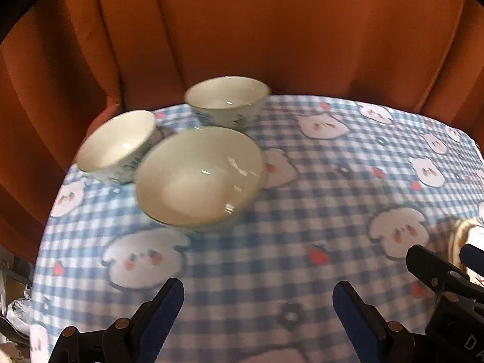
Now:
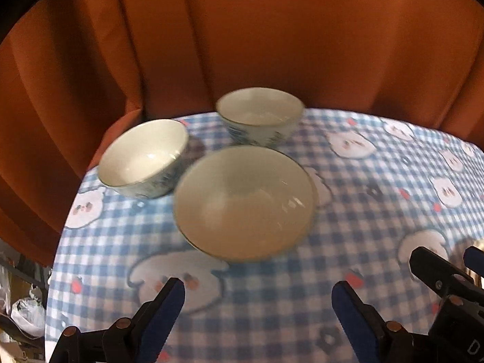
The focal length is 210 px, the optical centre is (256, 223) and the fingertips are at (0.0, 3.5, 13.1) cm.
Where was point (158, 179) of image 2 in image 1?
[127, 162]
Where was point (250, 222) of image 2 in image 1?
[207, 197]
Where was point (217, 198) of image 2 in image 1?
[176, 176]
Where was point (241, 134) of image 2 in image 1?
[207, 119]
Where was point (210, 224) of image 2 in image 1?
[169, 200]
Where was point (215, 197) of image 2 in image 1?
[174, 176]
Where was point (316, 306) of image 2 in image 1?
[277, 282]
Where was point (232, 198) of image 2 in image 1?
[189, 175]
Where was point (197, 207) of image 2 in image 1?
[158, 185]
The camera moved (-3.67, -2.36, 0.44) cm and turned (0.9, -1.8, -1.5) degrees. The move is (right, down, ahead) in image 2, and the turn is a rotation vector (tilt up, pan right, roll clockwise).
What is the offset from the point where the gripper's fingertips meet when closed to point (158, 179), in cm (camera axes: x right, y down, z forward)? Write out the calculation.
In image 1: (127, 162)
Lens distortion: too large to triangulate
Depth ≈ 20.7 cm
Right of the camera ≈ -10.7 cm
Down from the camera ≈ -4.8 cm
From the fingertips = (right, down, depth) - fingertips = (-10.7, -4.8, 20.7) - (0.0, 3.5, 13.1) = (-10.7, -8.3, 7.6) cm
Between the fingers? no
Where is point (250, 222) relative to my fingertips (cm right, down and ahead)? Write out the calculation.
In image 1: (207, 197)
Lens distortion: small
Without the rotation = (207, 197) rotated by (-0.9, 1.8, 1.5) degrees = (215, 199)
Parallax in x = 215 - 250 = -35 px
Pixels from centre = 215 - 256 = -41 px
Depth = (focal length * move right - pixels from centre * move ahead) / parallax = (210 * (-3.67) - (-41) * 0.44) / (-35) = (-770.7 - (-18.04)) / (-35) = -752.66 / (-35) = 21.5 cm
Right of the camera = (x - centre x) * depth / focal length = (250 - 256) * 21.5 / 210 = -0.6 cm
Down from the camera = (y - centre y) * depth / focal length = (222 - 223) * 21.5 / 210 = -0.1 cm
From the fingertips = (right, down, depth) - fingertips = (-0.6, -0.1, 21.5) - (0.0, 3.5, 13.1) = (-0.6, -3.6, 8.4) cm
Between the fingers? no
